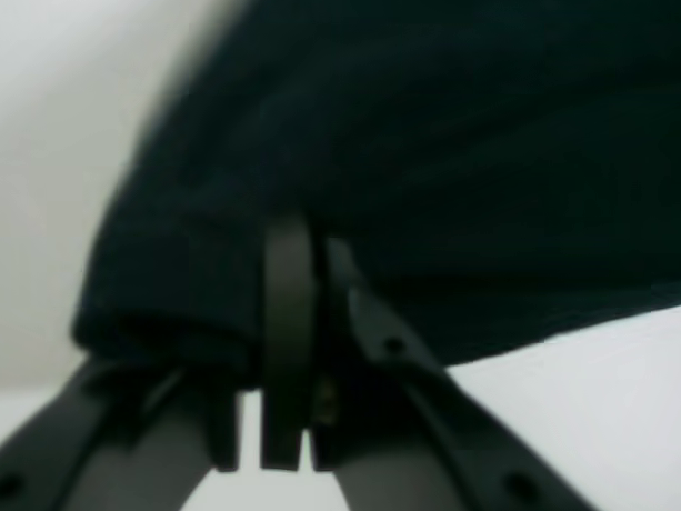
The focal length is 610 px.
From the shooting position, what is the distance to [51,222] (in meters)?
0.243

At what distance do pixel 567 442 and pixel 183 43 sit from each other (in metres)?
0.216

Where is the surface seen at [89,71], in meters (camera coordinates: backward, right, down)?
(-0.252, -0.108, -0.079)

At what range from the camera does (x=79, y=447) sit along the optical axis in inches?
2.58

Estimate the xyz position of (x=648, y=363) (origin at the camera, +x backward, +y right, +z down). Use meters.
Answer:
(-0.229, 0.109, 0.039)

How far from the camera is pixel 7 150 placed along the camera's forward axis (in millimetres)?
248

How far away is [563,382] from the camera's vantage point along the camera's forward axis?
8.99 inches

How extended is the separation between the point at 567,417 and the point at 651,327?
0.146 feet

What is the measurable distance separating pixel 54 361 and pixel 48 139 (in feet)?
0.311

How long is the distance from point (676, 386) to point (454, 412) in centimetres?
18.6

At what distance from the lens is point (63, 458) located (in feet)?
0.208

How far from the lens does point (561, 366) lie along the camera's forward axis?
0.229 m

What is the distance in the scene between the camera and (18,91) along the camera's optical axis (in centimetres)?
25.2

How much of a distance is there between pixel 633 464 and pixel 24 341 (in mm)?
237

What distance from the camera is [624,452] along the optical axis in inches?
8.83

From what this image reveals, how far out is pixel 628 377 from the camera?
228mm

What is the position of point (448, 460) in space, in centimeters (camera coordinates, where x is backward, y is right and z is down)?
(-6.8, 1.2, 2.3)
